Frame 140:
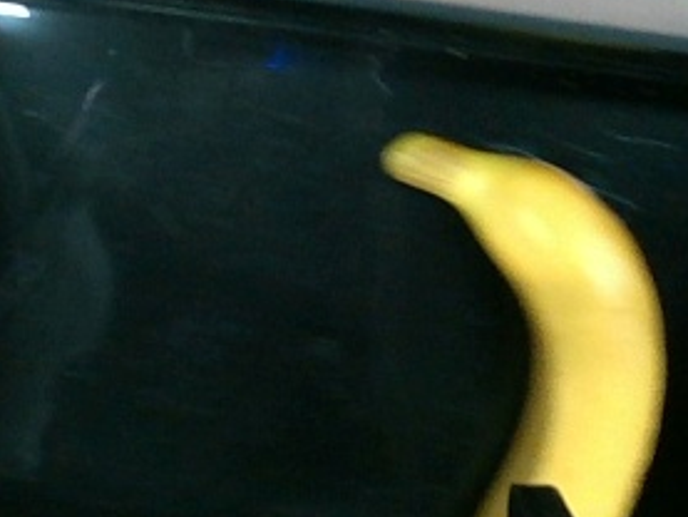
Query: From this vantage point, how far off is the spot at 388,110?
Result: 320 millimeters.
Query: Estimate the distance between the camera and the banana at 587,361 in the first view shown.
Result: 305 millimeters.
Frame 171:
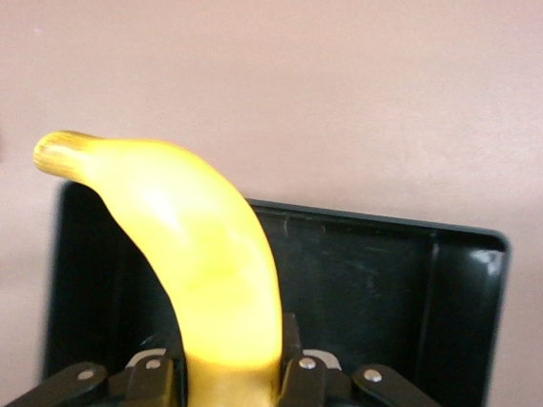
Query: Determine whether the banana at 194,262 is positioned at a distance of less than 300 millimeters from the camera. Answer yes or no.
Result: Yes.
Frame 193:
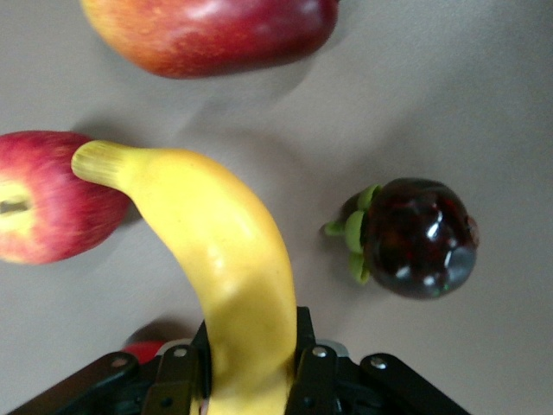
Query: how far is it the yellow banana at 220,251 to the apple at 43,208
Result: 102 millimeters.
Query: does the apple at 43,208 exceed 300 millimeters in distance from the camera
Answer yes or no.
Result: No.
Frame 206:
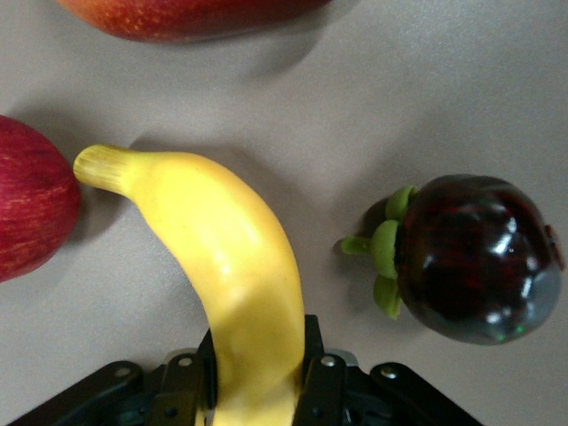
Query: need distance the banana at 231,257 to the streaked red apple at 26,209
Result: 77 millimeters.
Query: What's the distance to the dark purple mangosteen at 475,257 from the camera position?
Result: 108 millimeters.
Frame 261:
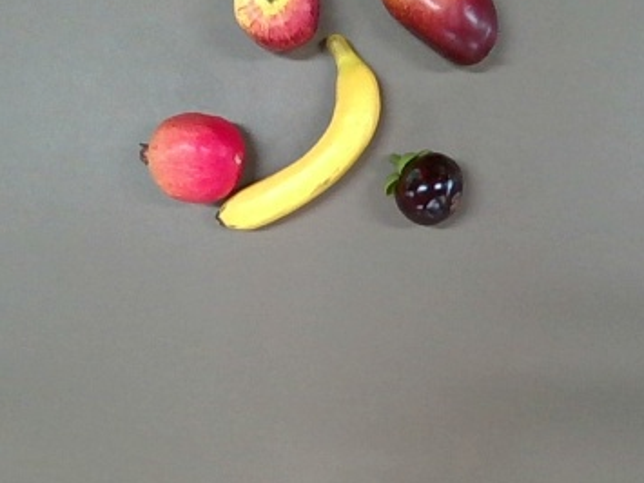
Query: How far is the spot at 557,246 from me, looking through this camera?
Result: 618 millimeters.
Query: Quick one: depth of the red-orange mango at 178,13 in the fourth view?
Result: 112 millimeters.
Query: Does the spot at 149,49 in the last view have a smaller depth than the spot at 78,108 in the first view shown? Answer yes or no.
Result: No.
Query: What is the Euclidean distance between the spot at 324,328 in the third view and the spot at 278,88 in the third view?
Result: 156 millimeters.
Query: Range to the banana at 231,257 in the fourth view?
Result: 108 millimeters.
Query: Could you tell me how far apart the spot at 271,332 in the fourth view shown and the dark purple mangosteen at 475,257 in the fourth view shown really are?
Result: 69 millimeters.
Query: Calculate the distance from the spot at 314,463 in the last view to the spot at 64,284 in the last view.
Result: 291 millimeters.
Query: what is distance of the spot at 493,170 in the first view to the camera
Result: 305 millimeters.
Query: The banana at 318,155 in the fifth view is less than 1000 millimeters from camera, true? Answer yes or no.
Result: Yes.
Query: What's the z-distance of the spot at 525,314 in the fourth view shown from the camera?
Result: 108 millimeters.
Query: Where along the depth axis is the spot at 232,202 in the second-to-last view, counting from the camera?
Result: 112 millimeters.
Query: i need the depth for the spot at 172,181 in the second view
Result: 107 millimeters.
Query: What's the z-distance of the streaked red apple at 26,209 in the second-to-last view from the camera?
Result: 120 millimeters.
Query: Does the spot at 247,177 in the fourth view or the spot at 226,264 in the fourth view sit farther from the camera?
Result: The spot at 247,177 in the fourth view.
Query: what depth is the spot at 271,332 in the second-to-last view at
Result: 111 millimeters.
